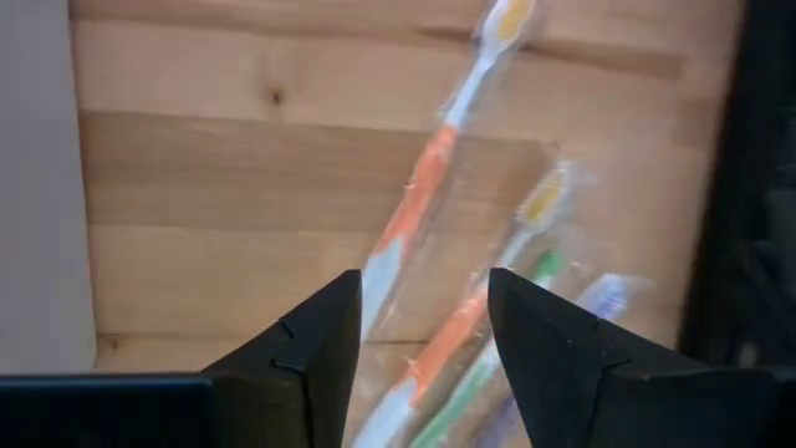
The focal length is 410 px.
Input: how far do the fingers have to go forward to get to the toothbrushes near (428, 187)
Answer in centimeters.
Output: The toothbrushes near (428, 187) lies ahead of the gripper tips, along the gripper axis, by 7.6 cm.
